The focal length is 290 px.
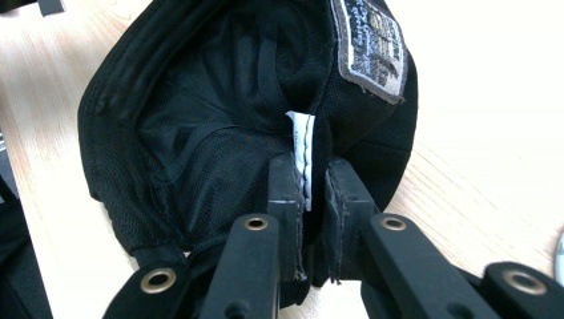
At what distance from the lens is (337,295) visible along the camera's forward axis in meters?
0.14

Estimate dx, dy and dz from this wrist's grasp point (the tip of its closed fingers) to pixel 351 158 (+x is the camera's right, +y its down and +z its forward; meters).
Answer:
(0.021, -0.007, 0.012)

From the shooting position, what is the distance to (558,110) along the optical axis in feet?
0.69

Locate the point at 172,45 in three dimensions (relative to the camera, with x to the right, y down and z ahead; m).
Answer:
(-0.071, -0.073, 0.186)

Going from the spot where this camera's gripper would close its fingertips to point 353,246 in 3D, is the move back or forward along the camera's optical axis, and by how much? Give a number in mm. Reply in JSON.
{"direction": "back", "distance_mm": 36}

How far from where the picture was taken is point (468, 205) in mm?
167

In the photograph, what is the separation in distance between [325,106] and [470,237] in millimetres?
125

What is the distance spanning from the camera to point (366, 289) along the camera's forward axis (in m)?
0.07

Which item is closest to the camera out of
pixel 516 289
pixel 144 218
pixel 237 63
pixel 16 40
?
pixel 516 289

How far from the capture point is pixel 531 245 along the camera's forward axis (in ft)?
0.50

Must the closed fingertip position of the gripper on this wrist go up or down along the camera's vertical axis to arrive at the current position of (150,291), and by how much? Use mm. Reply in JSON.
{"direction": "down", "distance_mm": 18}

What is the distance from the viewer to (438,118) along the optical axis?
0.681 ft

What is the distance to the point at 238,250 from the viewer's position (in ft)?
0.20

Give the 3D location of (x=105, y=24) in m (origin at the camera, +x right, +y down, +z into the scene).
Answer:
(-0.176, -0.135, 0.287)

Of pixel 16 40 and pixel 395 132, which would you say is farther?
pixel 16 40

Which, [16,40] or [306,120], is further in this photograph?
[16,40]

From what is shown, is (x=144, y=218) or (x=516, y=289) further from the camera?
(x=144, y=218)

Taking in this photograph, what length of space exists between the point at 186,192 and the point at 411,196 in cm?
13.1

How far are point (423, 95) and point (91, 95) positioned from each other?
23.3cm

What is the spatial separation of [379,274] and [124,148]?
0.539 ft

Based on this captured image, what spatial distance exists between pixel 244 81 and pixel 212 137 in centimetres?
4.0

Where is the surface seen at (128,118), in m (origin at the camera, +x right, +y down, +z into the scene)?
(-0.098, -0.026, 0.184)

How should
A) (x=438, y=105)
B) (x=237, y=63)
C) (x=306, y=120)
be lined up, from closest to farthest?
1. (x=306, y=120)
2. (x=237, y=63)
3. (x=438, y=105)

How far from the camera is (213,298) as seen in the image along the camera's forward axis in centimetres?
4.9

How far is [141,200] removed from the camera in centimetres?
16.2

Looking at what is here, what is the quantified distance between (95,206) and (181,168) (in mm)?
57

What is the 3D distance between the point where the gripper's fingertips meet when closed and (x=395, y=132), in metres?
0.05
